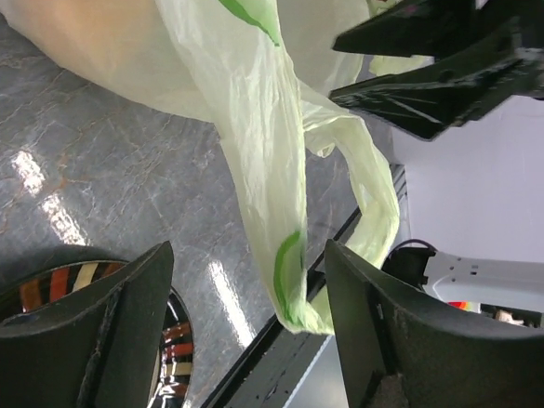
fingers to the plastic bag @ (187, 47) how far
78 millimeters
